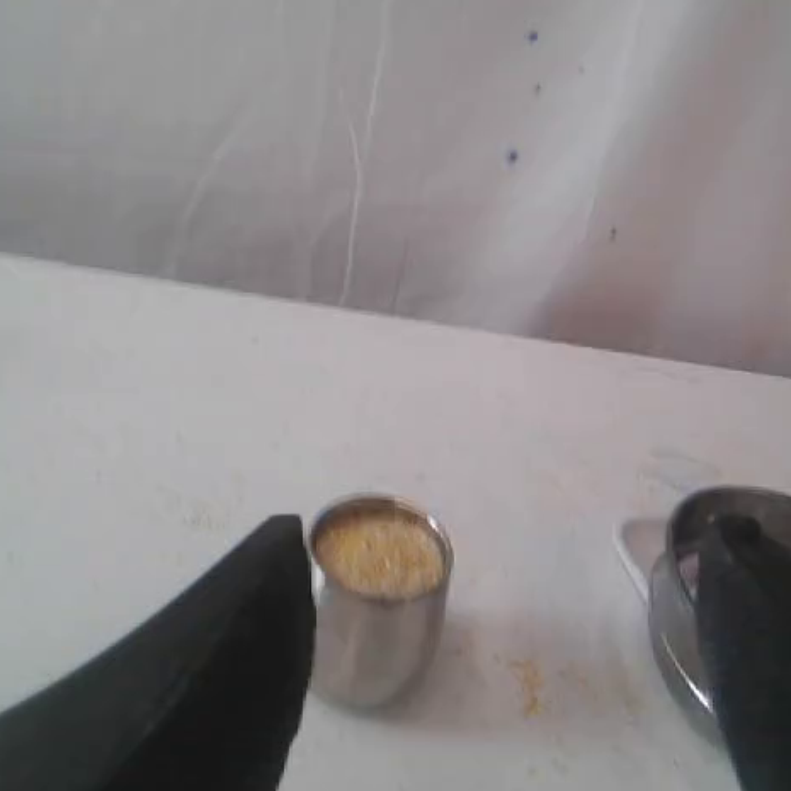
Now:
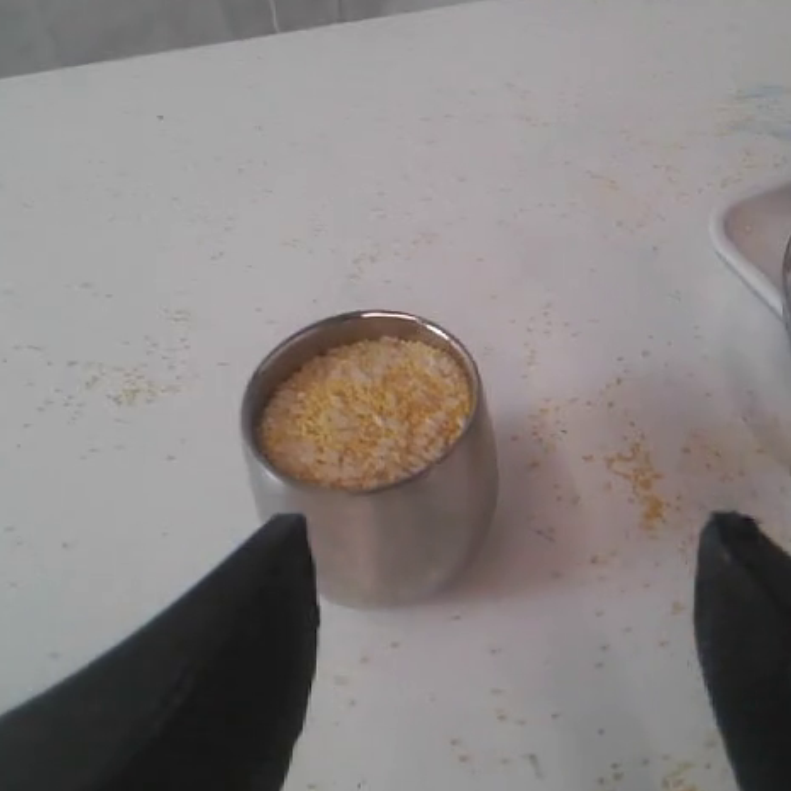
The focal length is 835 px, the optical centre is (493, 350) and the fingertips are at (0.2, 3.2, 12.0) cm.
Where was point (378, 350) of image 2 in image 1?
[394, 525]
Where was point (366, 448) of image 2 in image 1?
[377, 578]
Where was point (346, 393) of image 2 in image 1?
[371, 543]
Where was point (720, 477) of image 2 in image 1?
[581, 697]
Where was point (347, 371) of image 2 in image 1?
[373, 531]
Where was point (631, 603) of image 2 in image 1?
[503, 761]
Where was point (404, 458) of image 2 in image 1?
[397, 589]
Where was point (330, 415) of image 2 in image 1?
[360, 553]
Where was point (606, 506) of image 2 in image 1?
[501, 692]
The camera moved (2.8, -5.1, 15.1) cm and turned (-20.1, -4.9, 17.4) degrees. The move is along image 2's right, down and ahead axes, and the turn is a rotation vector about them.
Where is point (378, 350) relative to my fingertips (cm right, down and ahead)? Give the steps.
In image 1: (394, 525)
Lens distortion: small
Without the rotation = (394, 525) rotated by (20.1, 4.9, -17.4) degrees = (478, 243)
Parallax in y = 243 - 350 = -107 px
Pixels from centre = 243 - 350 = -107 px
Depth = (focal length · move down - pixels from centre · move ahead) / parallax = (835 · (-5.1) - (-107) · 15.1) / (-107) = (-4258.5 - (-1615.7)) / (-107) = -2642.8 / (-107) = 24.7 cm
Right of the camera = (x - centre x) · depth / focal length = (378 - 493) · 24.7 / 835 = -3.4 cm
Down from the camera = (y - centre y) · depth / focal length = (350 - 350) · 24.7 / 835 = 0.0 cm
Offset = (right, down, depth) - fingertips = (-3.4, 0.0, 24.7) - (0.2, 3.2, 12.0) = (-3.6, -3.2, 12.7) cm
Between the fingers? no
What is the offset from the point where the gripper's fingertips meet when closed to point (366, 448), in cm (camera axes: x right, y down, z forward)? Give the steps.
In image 1: (377, 578)
Lens distortion: small
Without the rotation = (377, 578) rotated by (20.1, 4.9, -17.4) degrees = (478, 296)
Parallax in y = 296 - 448 = -152 px
Pixels from centre = 296 - 350 = -54 px
Depth = (focal length · move down - pixels from centre · move ahead) / parallax = (835 · (-5.1) - (-54) · 15.1) / (-152) = (-4258.5 - (-815.4)) / (-152) = -3443.1 / (-152) = 22.7 cm
Right of the camera = (x - centre x) · depth / focal length = (366 - 493) · 22.7 / 835 = -3.5 cm
Down from the camera = (y - centre y) · depth / focal length = (448 - 350) · 22.7 / 835 = 2.7 cm
Offset = (right, down, depth) - fingertips = (-3.5, 2.7, 22.7) - (0.2, 3.2, 12.0) = (-3.7, -0.5, 10.7) cm
Between the fingers? no
